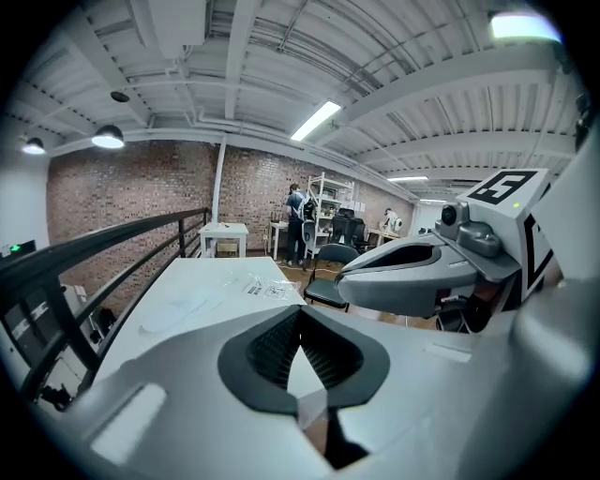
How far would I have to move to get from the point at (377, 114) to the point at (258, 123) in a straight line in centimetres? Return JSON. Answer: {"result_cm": 239}
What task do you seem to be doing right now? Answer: It isn't clear from this one photo, but your gripper is held over a white table with what looks like clear plastic on it.
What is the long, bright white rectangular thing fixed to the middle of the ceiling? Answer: It is a ceiling light.
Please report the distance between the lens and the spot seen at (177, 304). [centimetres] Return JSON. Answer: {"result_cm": 36}
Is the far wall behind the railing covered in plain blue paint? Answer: No, it is a brick wall.
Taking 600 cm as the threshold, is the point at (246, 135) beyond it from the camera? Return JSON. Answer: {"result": false}
